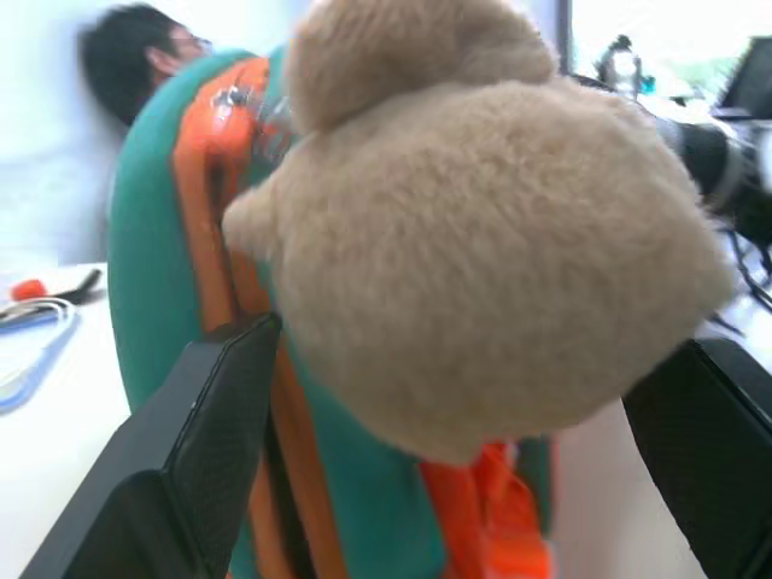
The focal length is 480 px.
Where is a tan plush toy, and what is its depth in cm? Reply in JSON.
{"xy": [486, 240], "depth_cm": 6.7}
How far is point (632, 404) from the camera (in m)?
0.082
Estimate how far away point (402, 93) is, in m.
0.082
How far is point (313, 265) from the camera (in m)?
0.074
